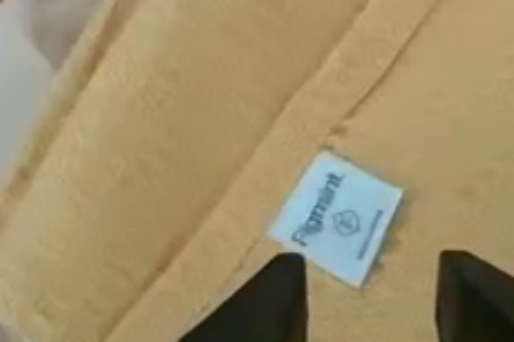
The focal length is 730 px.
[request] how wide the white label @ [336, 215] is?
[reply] Roughly 29 mm.
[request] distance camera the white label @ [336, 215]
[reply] About 198 mm.
